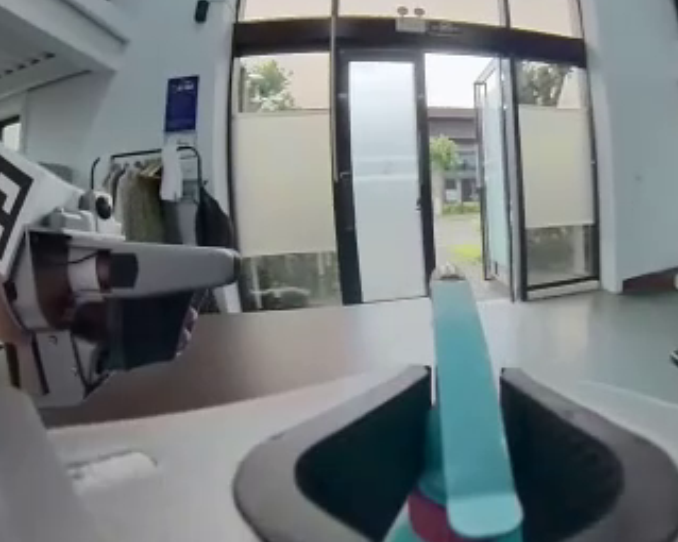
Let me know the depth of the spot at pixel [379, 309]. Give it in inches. around 34.0 inches
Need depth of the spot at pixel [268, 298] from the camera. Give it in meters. around 3.042 meters
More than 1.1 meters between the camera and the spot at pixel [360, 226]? yes
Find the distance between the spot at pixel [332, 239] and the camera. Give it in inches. around 110.5 inches
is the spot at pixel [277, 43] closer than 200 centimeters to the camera no
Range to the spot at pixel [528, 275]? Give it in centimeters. around 264.7 centimeters
